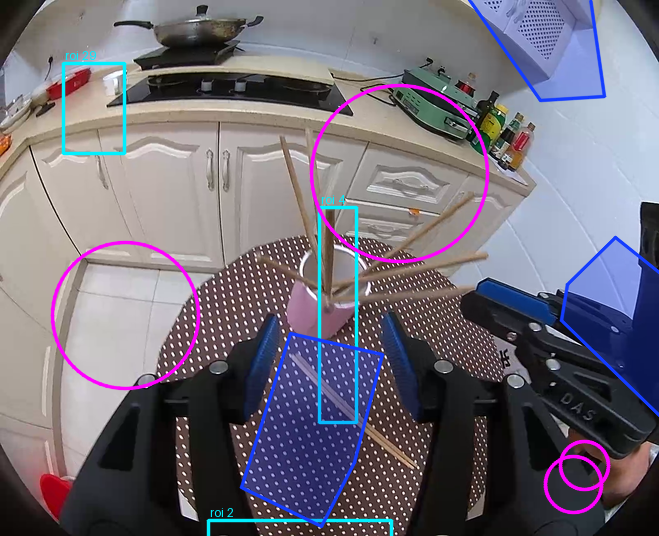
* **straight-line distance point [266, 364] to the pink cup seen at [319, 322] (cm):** 19.0
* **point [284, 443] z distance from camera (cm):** 23.0
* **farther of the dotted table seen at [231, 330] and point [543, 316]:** dotted table seen at [231, 330]
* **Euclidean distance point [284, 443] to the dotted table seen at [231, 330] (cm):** 15.7
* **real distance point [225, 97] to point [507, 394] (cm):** 72.2
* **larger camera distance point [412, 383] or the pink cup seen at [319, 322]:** pink cup seen at [319, 322]
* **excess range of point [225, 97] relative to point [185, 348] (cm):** 25.7
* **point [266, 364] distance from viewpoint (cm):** 9.2
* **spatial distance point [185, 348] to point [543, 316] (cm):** 35.6
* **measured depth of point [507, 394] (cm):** 5.5
